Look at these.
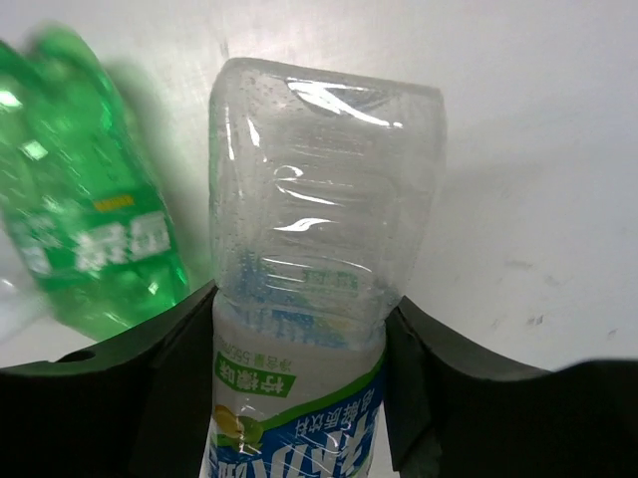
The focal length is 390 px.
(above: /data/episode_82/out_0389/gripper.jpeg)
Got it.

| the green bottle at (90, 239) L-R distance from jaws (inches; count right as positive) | -3.0 |
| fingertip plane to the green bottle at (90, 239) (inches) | 0.3 |
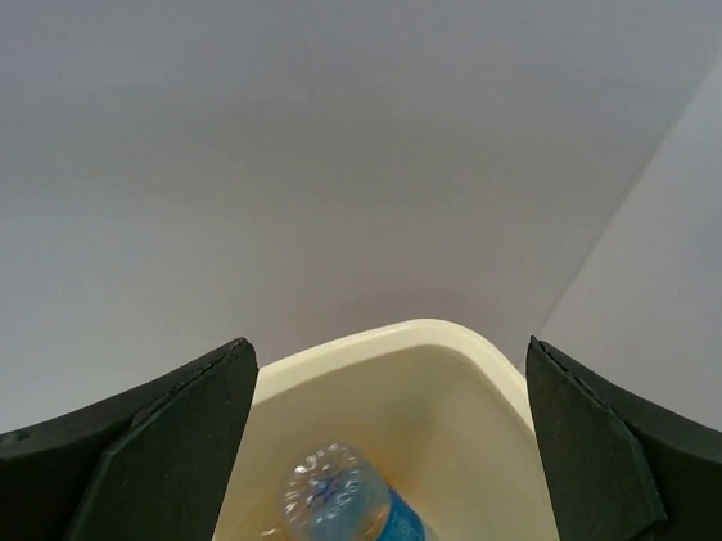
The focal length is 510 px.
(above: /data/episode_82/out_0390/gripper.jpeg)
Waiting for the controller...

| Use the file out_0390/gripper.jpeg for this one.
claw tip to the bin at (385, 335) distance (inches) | 6.5 |
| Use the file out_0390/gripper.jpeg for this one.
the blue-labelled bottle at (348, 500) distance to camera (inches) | 12.6 |
